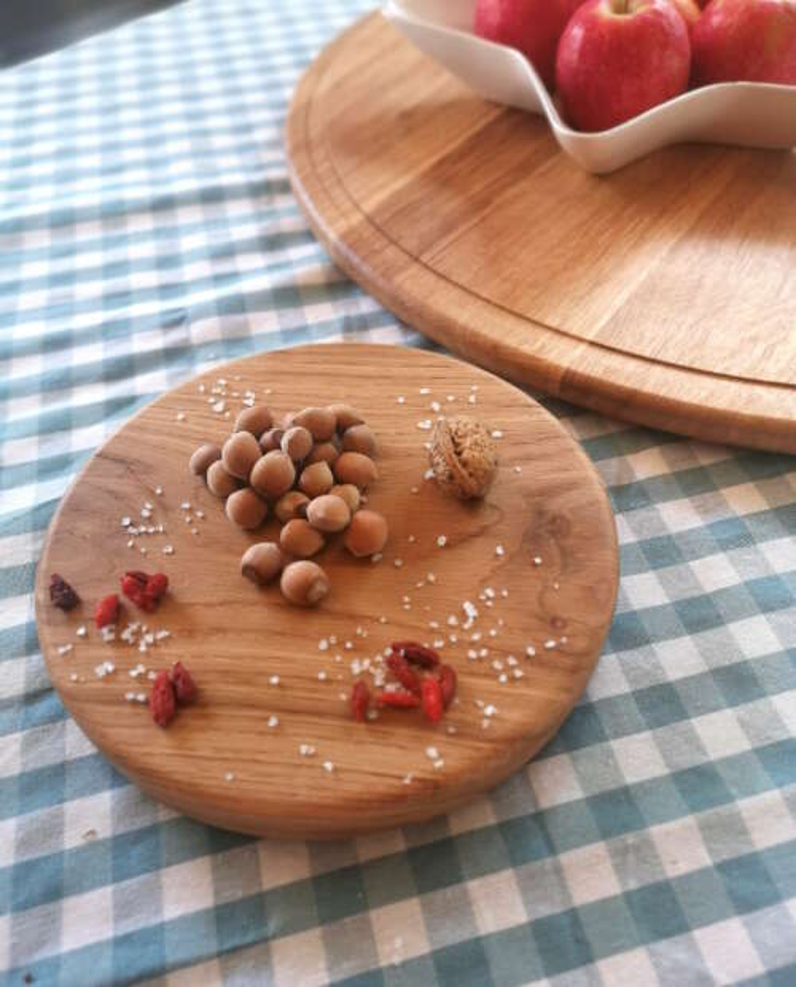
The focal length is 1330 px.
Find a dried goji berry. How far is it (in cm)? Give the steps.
Location: (163, 699)
Edge pixels: (163, 671), (163, 725)
Size in the image = 725 − 671 = 54 px
Real size ≈ 2.0 cm
Depth = focal length × real size / size in the image = 1330 × 2.0 / 54 = 49.3 cm
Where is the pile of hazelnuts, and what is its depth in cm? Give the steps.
Location: (296, 491)
Edge pixels: (265, 406), (327, 592)
Size in the image = √((327 − 265)² + (592 − 406)²) = 196 px
Real size ≈ 8.2 cm
Depth = focal length × real size / size in the image = 1330 × 8.2 / 196 = 55.6 cm
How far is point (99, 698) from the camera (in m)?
0.509
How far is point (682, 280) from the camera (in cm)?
67.0
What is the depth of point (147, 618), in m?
0.531
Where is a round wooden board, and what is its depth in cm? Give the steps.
Location: (357, 599)
Edge pixels: (51, 666), (615, 542)
Size in the image = √((615 − 51)² + (666 − 542)²) = 577 px
Real size ≈ 22.9 cm
Depth = focal length × real size / size in the image = 1330 × 22.9 / 577 = 52.8 cm
